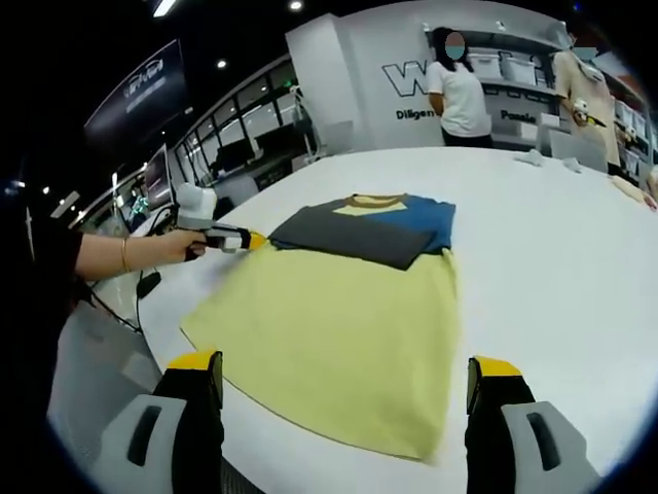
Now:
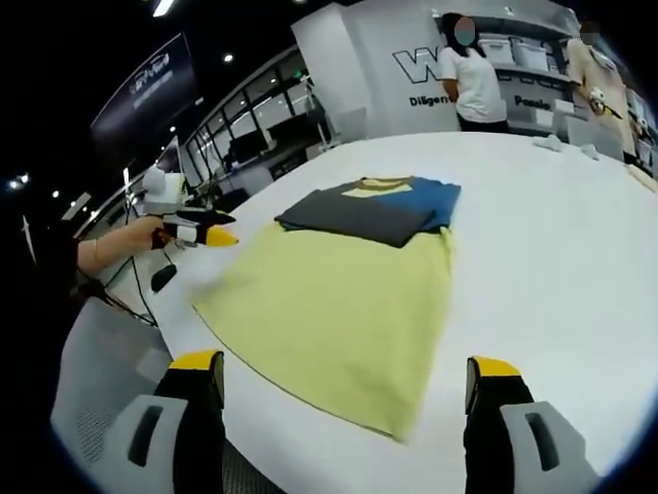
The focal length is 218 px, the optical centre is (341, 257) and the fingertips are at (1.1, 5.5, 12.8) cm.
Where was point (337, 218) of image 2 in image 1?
[335, 238]
